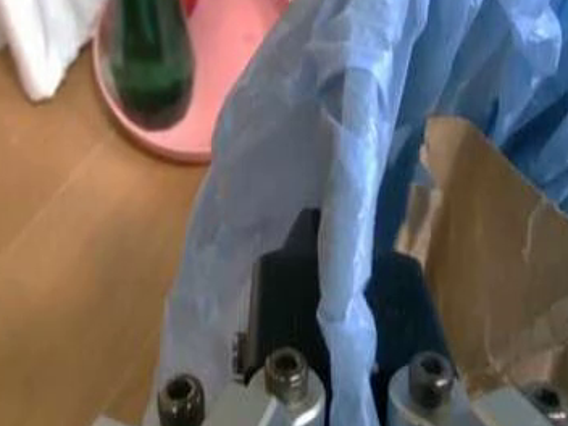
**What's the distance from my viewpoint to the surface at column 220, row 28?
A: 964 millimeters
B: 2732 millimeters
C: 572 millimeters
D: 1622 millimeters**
C

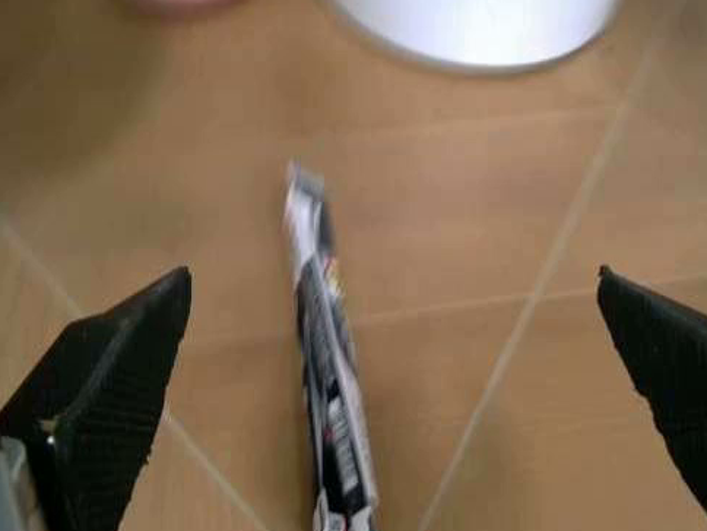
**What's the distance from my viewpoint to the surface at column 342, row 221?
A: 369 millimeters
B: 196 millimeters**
A

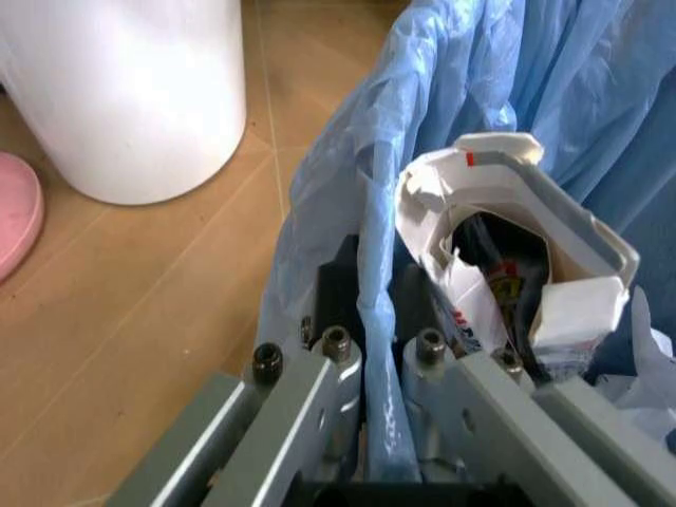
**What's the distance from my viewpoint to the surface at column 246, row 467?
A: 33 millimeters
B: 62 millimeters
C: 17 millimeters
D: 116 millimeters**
B

